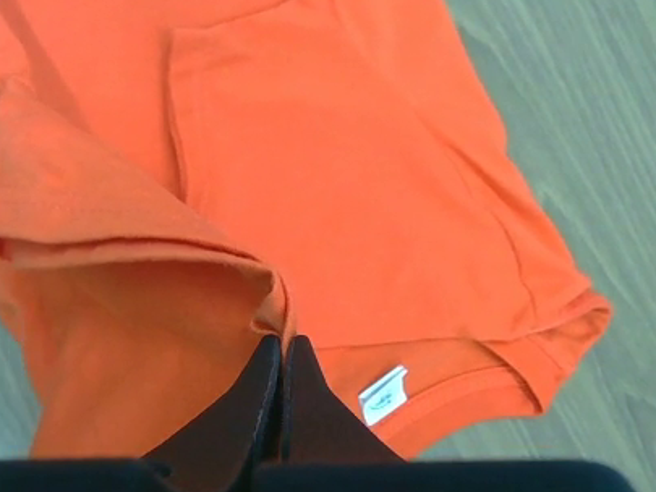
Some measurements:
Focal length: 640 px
Q: At what distance from the camera does point (x=616, y=272) appear? Measure in centimetres. Leave out the unit.
A: 39.4
Q: how far between point (x=520, y=198) and point (x=460, y=102)
Measure in centimetres. Leave out the unit.
A: 6.1
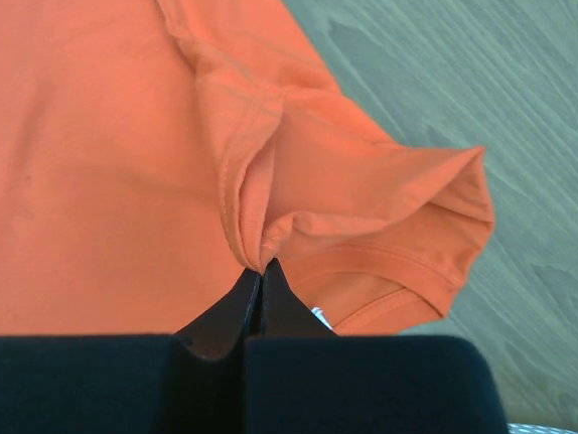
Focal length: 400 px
Q: At what distance from the camera does point (x=190, y=304) appear? Measure in centimetres. Leave out the unit.
A: 26.8
Q: how far between point (x=501, y=144) and point (x=134, y=282)
Measure in centimetres. Leave out the unit.
A: 29.0
